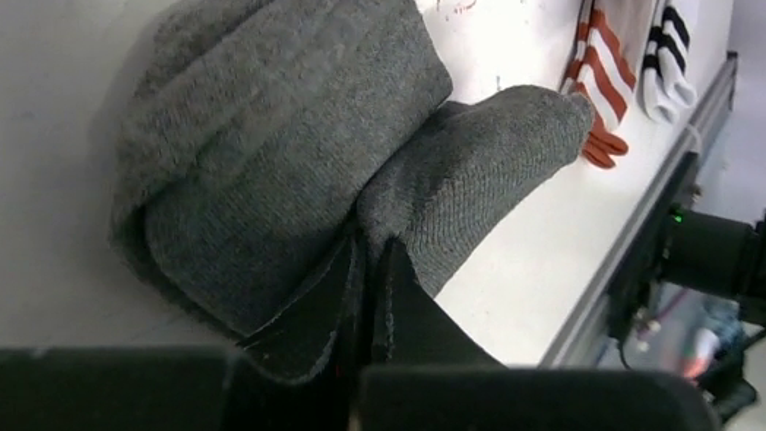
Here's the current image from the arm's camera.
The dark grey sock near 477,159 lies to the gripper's right.
